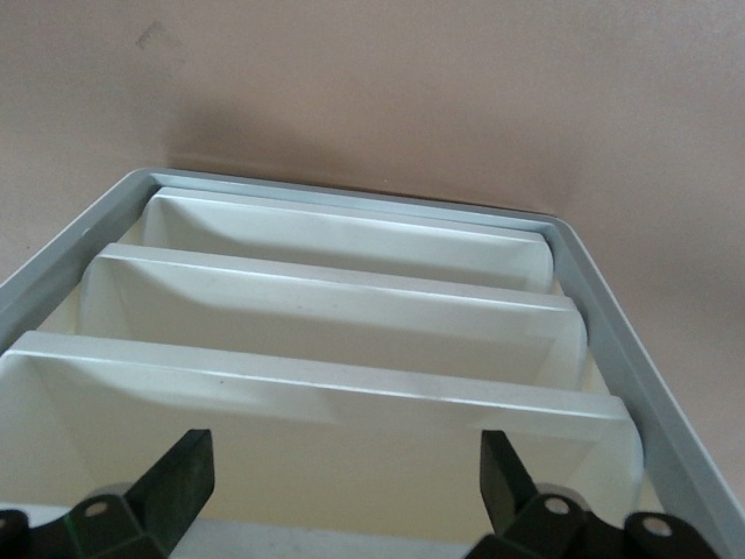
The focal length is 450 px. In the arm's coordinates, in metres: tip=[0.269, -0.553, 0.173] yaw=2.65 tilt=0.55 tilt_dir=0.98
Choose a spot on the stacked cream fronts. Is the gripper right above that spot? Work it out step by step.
Stacked cream fronts: pixel (336, 319)
Spot straight below the gripper: (353, 404)
Error right in the picture ≈ -0.016 m
Error up in the picture ≈ -0.014 m, after correcting for the viewing angle (in raw pixels, the point is above the landing spot)
Picture right, in the arm's axes = (cos(yaw), sin(yaw)) = (cos(2.65), sin(2.65)) = (-0.882, 0.472)
Picture up, in the arm's axes = (-sin(yaw), cos(yaw)) = (-0.472, -0.882)
Move = error right × picture right + error up × picture up = -0.016 × (-0.882, 0.472) + (-0.014) × (-0.472, -0.882) = (0.021, 0.005) m
New position = tip + move = (0.269, -0.553) + (0.021, 0.005) = (0.290, -0.548) m
Distance to move = √(0.021² + 0.005²) = 0.022 m
Lined up (within 0.02 m)? 0.022 ≥ 0.02, so no
